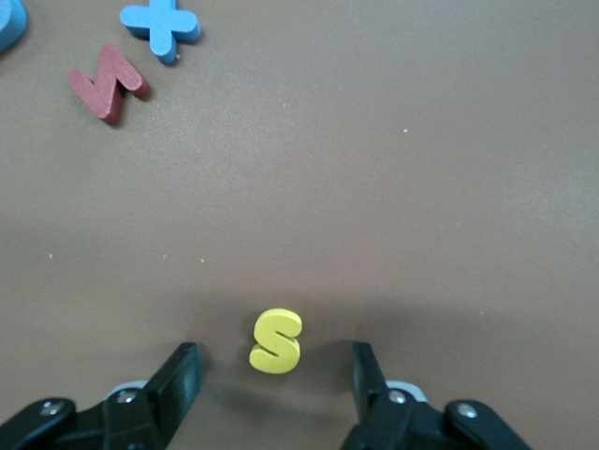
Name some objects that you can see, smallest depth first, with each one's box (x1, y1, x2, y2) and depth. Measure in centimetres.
- blue plus sign: [120, 0, 201, 64]; 14.4 cm
- yellow letter s: [249, 308, 302, 374]; 14.5 cm

